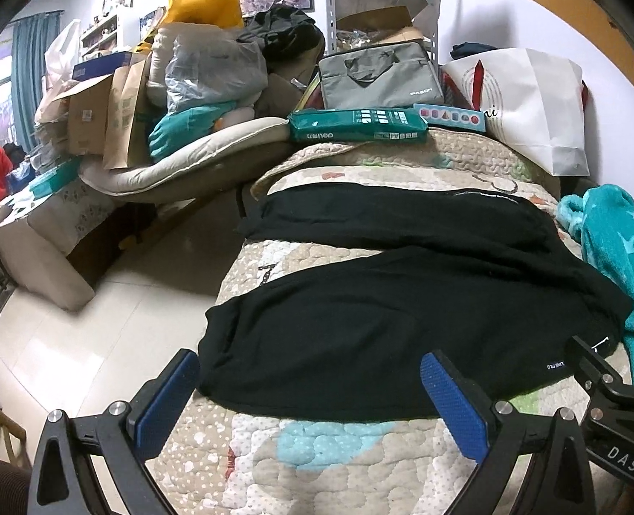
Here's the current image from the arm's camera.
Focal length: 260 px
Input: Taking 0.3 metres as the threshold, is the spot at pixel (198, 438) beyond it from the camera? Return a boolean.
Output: false
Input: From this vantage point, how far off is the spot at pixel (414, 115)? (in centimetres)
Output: around 56.8 centimetres
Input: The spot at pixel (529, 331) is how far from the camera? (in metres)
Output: around 0.197 metres
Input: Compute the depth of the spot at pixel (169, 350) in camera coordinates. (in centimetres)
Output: around 59.9 centimetres
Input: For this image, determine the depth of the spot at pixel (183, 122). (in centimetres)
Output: around 52.3 centimetres
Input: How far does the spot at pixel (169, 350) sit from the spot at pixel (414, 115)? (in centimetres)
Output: around 89.4 centimetres
